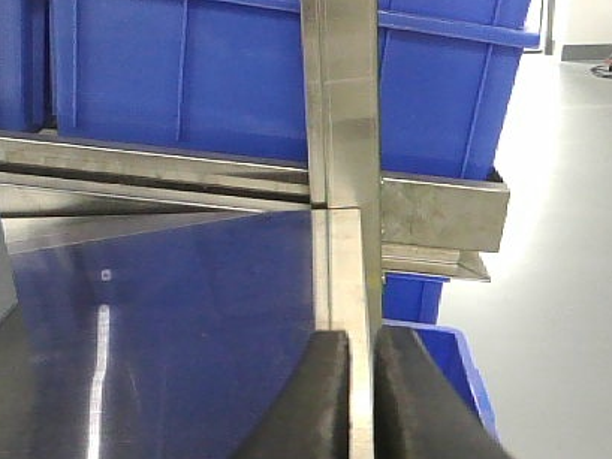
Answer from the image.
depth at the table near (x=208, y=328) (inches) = 19.2
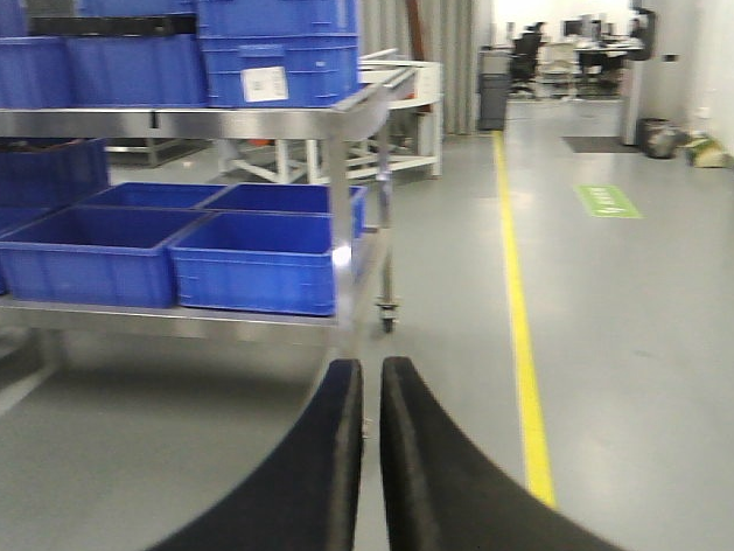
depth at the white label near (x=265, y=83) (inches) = 53.5
